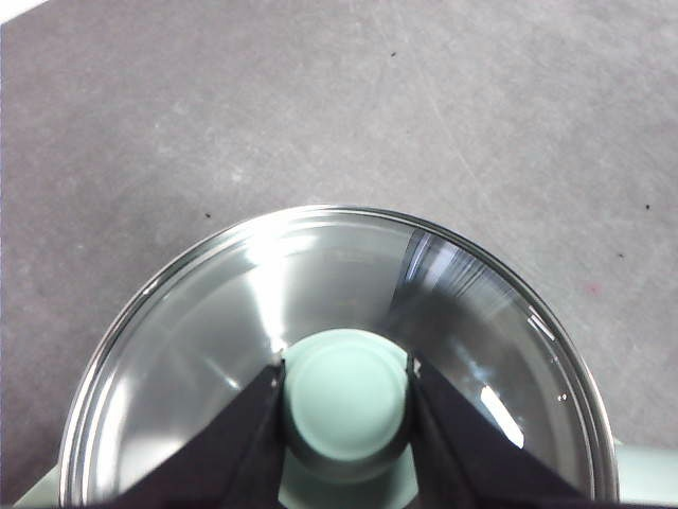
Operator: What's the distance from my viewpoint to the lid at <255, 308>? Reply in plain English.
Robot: The range from the camera to the lid at <255, 308> is 167 millimeters.
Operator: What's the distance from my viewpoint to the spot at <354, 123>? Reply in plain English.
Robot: The range from the camera to the spot at <354, 123> is 389 millimeters.
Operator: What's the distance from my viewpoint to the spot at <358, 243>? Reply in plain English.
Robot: The range from the camera to the spot at <358, 243> is 176 millimeters.
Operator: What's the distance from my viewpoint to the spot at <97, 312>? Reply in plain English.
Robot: The range from the camera to the spot at <97, 312> is 307 millimeters.
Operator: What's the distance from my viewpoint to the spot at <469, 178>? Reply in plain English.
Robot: The range from the camera to the spot at <469, 178> is 367 millimeters.
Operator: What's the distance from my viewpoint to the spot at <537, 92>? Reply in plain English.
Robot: The range from the camera to the spot at <537, 92> is 411 millimeters.
